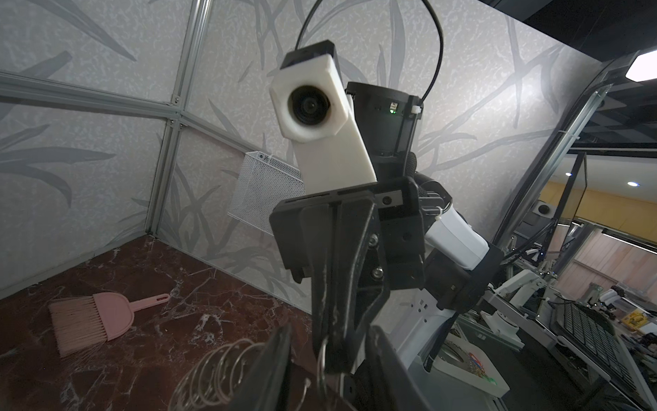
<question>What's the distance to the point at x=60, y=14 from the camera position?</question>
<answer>It's roughly 40.7 cm from the lens.</answer>
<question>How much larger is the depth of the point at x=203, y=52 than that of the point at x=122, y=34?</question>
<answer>The gap is 18.3 cm.</answer>
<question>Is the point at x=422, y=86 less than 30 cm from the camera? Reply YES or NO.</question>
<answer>NO</answer>
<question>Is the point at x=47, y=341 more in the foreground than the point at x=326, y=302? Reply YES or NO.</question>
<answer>NO</answer>
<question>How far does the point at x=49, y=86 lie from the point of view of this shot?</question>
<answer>It's roughly 40.5 cm from the lens.</answer>
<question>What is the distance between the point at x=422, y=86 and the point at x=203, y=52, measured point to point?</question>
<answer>Best guess: 64.2 cm.</answer>
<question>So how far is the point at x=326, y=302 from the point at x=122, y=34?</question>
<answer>Approximately 71.9 cm.</answer>
